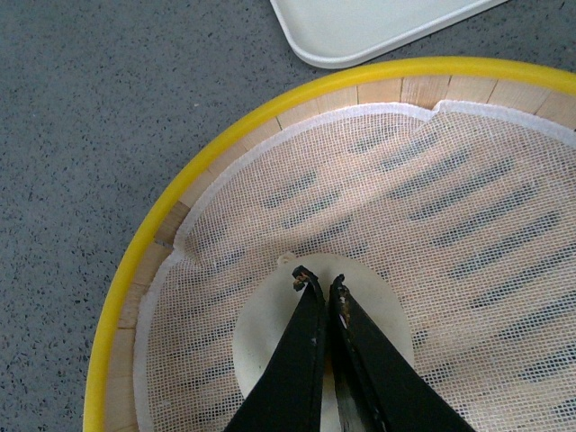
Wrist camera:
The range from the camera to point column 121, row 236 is 0.218 metres.
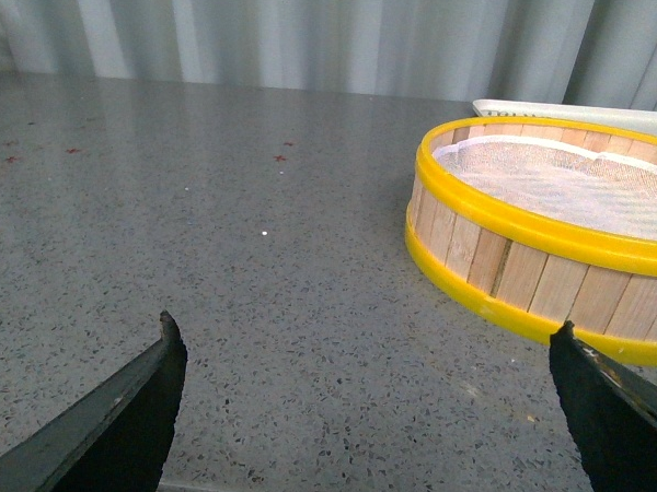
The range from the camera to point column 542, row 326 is 0.226 metres.
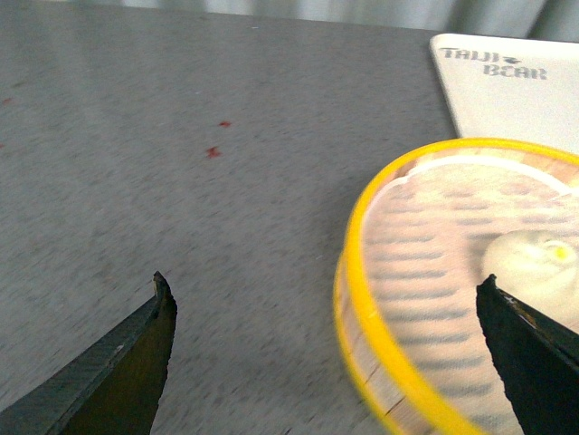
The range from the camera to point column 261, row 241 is 0.282 metres.
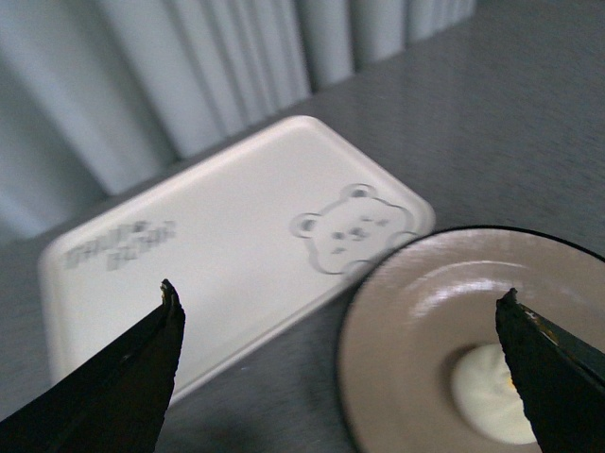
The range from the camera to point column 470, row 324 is 0.279 metres.
